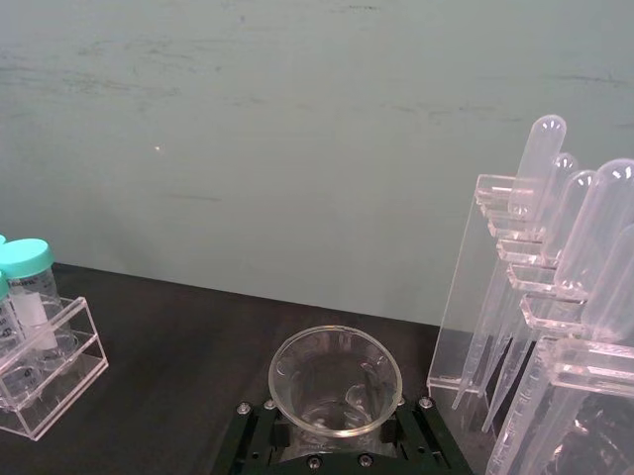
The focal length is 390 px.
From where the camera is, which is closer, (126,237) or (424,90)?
(424,90)

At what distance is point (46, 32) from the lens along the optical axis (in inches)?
23.72

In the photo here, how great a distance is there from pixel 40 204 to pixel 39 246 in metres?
0.62

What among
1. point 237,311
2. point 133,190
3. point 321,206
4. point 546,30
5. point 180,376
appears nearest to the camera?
point 180,376

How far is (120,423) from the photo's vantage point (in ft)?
0.95

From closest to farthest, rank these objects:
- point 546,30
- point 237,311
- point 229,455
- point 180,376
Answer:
point 229,455
point 180,376
point 237,311
point 546,30

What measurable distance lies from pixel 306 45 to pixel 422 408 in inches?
19.91

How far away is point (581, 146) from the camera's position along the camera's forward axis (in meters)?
0.51

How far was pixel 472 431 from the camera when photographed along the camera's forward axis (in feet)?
0.96

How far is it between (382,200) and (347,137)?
11.4cm

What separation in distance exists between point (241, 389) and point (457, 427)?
0.561 ft

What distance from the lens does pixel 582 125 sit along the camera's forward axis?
19.44 inches

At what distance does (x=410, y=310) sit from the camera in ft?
2.35

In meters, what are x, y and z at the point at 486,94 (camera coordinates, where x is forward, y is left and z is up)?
(0.501, -0.221, 0.186)

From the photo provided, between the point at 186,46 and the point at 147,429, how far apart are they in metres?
0.51

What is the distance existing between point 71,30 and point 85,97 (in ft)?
0.33

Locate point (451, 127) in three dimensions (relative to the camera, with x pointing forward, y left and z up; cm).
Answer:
(53.0, -18.5, 15.2)

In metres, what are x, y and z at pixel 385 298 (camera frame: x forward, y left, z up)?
(0.716, -0.128, -0.110)

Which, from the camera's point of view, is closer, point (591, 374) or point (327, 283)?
point (591, 374)

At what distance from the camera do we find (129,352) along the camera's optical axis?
347 mm

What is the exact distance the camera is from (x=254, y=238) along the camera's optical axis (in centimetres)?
71.1

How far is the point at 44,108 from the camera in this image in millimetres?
668

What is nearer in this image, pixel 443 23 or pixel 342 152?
pixel 443 23
